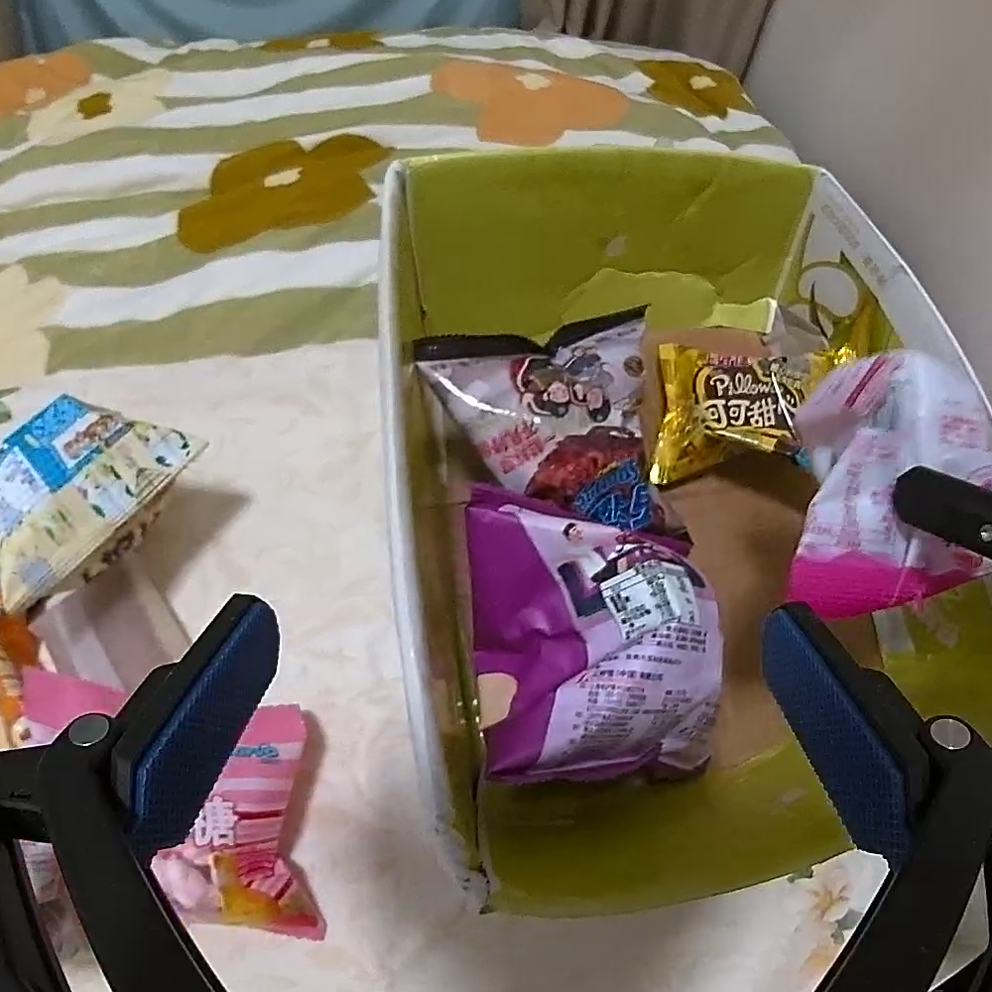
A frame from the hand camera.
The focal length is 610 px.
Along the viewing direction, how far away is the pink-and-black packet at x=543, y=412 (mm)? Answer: Close to 250 mm.
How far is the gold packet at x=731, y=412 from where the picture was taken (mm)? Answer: Looks like 295 mm.
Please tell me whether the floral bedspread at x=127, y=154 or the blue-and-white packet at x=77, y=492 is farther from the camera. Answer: The floral bedspread, by depth.
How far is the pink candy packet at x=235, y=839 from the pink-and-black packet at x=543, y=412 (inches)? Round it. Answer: It comes to 9 in.
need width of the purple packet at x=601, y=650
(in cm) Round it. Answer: Best guess: 9 cm.
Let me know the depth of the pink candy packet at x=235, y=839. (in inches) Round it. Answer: Its depth is about 7 in.
